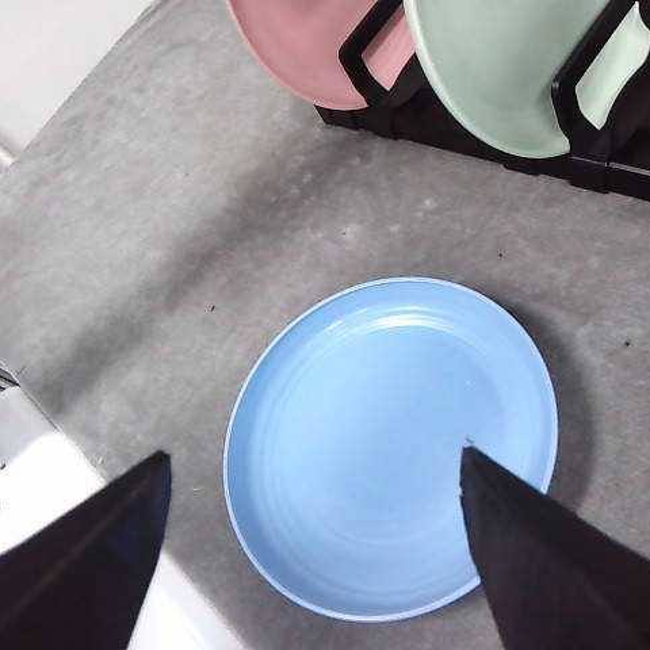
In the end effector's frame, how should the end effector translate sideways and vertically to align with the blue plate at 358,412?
The gripper should go 28 mm to the right and 115 mm down.
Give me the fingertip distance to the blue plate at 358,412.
256 mm in a straight line.
